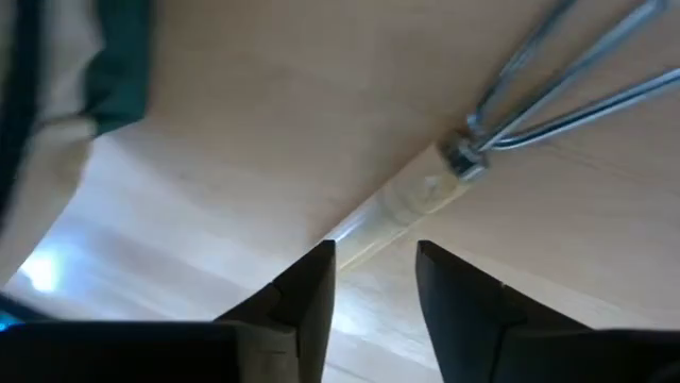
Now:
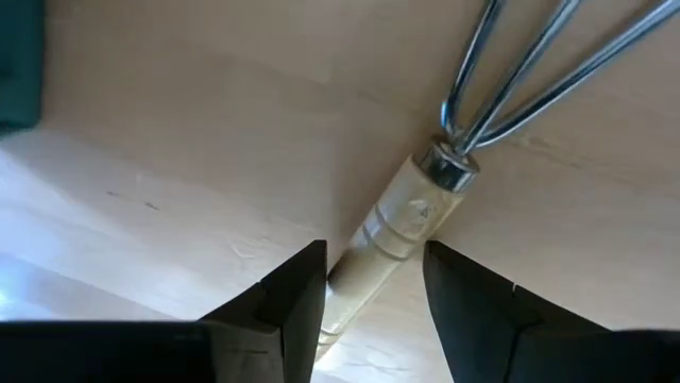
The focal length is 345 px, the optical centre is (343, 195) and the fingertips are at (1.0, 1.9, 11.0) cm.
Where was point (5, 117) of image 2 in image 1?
[119, 110]
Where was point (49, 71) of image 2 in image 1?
[154, 77]
